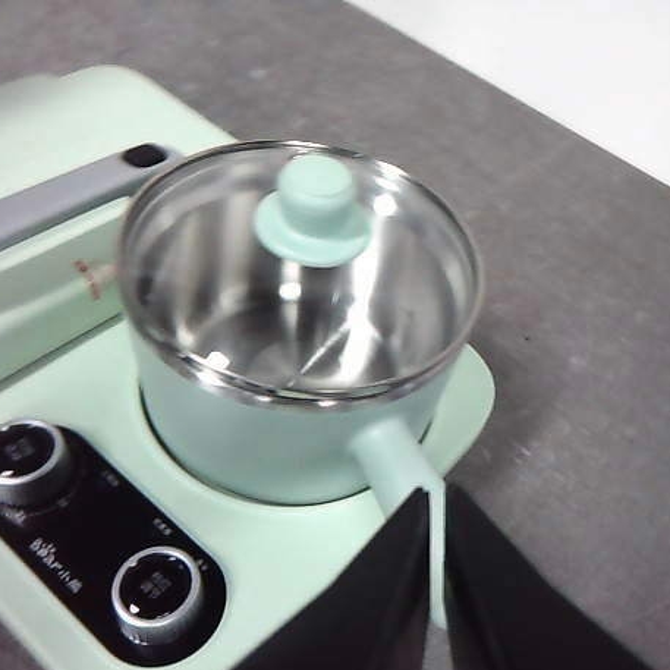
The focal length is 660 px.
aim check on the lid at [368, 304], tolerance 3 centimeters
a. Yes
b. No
b
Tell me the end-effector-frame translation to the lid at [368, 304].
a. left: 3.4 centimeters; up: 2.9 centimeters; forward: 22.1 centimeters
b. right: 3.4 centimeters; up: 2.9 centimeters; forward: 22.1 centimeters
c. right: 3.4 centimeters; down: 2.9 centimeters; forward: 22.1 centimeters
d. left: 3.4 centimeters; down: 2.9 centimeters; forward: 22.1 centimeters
d
